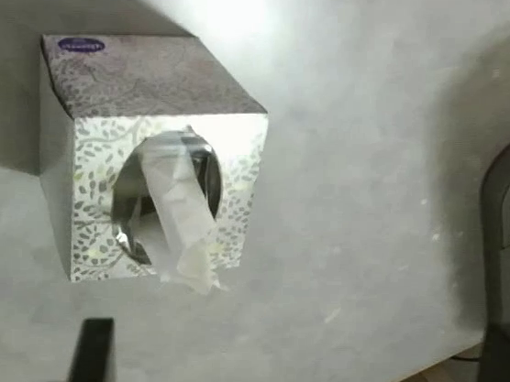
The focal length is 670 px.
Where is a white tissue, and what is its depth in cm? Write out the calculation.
Pixel: (173, 231)
Edge pixels: (144, 146), (198, 291)
Size in pixels = sqrt((198 - 144)^2 + (291 - 146)^2) = 155 px
Actual size ≈ 8.6 cm
Distance = focal length * actual size / size in pixels = 670 * 8.6 / 155 = 37.2 cm
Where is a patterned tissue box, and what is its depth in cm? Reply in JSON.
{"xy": [133, 87], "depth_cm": 38.7}
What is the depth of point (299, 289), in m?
0.667
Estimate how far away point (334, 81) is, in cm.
53.3
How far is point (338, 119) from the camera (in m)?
0.556
